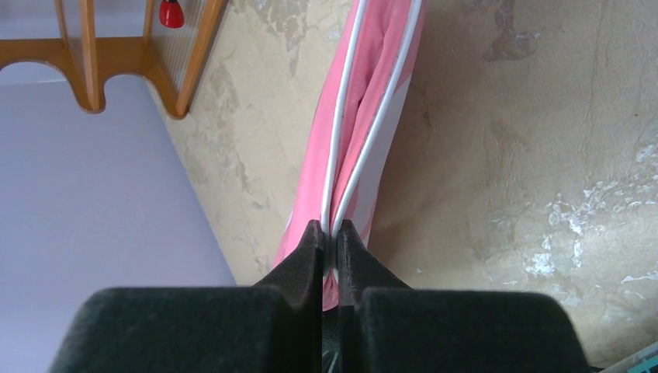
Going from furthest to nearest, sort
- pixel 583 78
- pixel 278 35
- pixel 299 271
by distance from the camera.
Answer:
pixel 278 35 > pixel 583 78 > pixel 299 271

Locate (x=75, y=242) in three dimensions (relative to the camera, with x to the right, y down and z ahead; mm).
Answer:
(-543, 104, 696)

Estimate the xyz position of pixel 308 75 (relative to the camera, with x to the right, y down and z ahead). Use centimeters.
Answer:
(-3.1, -13.3, 38.7)

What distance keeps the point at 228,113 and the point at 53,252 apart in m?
0.478

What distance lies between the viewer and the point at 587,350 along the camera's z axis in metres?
0.256

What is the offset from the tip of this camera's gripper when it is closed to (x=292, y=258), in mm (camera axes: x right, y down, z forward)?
(-11, 4, -52)

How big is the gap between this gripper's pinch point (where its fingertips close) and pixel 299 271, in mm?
63

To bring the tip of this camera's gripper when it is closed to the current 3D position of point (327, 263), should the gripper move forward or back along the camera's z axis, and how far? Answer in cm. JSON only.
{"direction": "back", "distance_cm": 5.6}

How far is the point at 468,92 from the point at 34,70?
34.58 inches

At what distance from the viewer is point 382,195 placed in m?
0.362

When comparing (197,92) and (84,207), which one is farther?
(84,207)

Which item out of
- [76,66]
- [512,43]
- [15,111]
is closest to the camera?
[512,43]

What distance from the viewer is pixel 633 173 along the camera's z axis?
20.2 cm

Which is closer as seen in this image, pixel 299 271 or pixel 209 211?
pixel 299 271

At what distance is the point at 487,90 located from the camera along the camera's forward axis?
0.248 metres

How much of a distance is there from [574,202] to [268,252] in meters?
0.498

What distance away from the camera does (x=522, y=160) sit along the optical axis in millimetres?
246

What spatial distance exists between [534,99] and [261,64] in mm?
337

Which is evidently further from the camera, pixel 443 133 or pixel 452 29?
pixel 443 133

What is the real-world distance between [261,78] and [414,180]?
0.857 ft

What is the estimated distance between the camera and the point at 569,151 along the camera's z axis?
0.730 feet

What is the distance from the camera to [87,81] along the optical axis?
0.533m

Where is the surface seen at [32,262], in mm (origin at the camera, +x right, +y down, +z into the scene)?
(-593, 137, 650)

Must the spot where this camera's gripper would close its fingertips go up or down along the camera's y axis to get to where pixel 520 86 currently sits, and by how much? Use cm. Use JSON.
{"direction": "up", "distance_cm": 8.8}

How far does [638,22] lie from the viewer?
180 millimetres

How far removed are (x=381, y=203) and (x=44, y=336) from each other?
70.5 centimetres

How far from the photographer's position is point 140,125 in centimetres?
83.2
